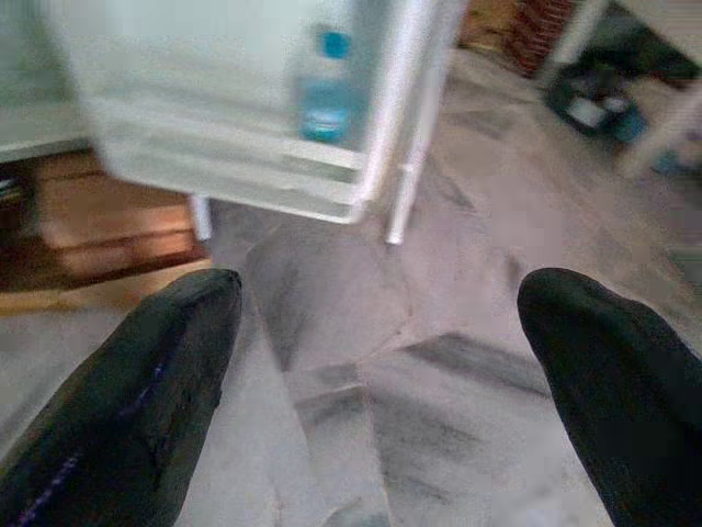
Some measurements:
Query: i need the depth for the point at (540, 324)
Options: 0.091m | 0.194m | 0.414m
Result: 0.091m
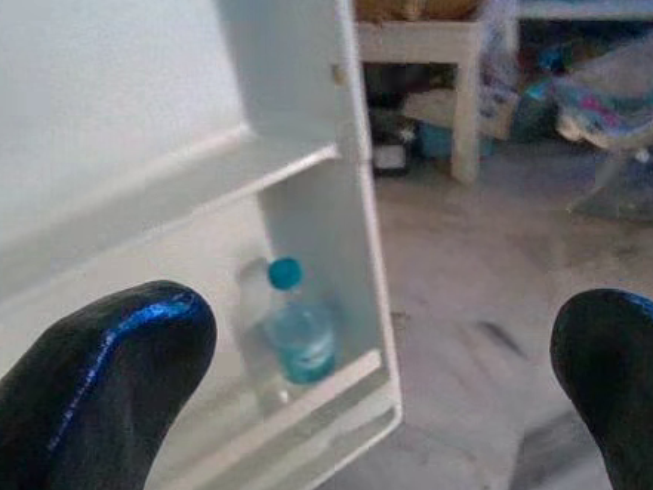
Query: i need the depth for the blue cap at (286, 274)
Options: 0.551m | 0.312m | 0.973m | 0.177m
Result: 0.551m
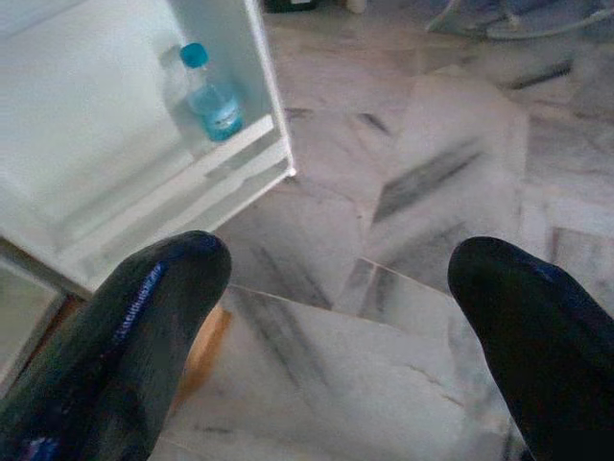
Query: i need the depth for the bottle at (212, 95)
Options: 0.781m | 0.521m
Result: 0.521m
